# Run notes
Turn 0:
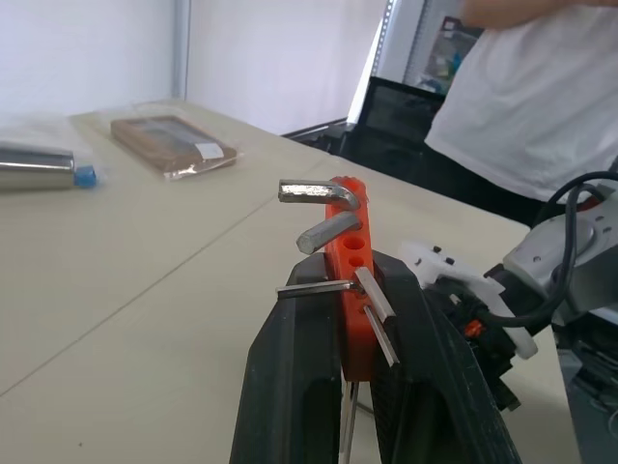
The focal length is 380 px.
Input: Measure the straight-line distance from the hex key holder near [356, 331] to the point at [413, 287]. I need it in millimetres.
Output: About 15 millimetres.
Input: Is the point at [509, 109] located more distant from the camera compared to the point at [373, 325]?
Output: Yep.
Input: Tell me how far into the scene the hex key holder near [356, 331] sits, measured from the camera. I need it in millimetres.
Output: About 68 millimetres.
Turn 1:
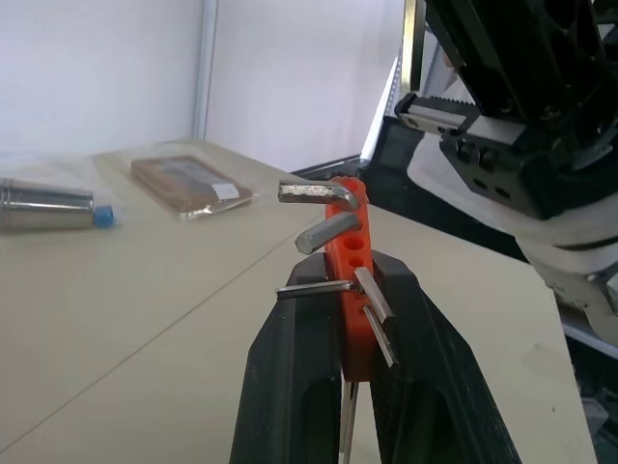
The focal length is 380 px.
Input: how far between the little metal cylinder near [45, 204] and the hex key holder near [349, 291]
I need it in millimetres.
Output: About 472 millimetres.
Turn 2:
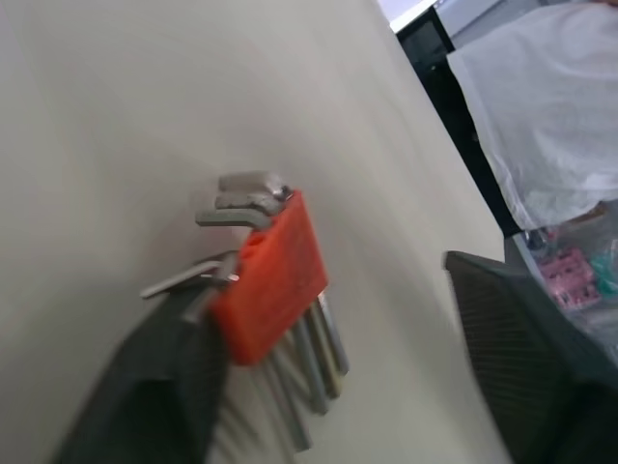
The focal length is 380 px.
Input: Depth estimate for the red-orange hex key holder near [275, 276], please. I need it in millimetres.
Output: About 89 millimetres.
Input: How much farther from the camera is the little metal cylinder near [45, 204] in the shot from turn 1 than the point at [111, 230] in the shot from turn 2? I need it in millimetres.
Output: 340 millimetres.
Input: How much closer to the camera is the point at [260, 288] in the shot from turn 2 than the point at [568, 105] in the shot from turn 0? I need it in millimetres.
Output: 637 millimetres.
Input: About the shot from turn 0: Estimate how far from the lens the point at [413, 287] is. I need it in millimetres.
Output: About 74 millimetres.
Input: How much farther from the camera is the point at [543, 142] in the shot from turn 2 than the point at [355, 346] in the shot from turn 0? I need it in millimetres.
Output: 690 millimetres.
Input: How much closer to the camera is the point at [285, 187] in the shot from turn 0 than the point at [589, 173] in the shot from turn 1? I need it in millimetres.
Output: 38 millimetres.
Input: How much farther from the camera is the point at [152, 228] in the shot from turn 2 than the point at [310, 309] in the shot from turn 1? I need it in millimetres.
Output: 22 millimetres.
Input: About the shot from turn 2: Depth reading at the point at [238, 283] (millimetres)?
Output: About 77 millimetres.
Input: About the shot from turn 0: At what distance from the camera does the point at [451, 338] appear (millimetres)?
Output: About 64 millimetres.
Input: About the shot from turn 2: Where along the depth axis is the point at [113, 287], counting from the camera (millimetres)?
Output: About 79 millimetres.
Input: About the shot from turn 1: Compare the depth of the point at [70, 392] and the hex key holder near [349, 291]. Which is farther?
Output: The point at [70, 392].
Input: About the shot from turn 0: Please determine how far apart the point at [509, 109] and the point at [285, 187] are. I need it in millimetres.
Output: About 829 millimetres.
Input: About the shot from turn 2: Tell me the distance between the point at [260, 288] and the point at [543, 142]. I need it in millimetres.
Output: About 844 millimetres.
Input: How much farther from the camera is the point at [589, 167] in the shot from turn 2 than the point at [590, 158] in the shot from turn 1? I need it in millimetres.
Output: 627 millimetres.
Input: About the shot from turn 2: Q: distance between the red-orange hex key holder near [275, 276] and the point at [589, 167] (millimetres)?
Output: About 864 millimetres.
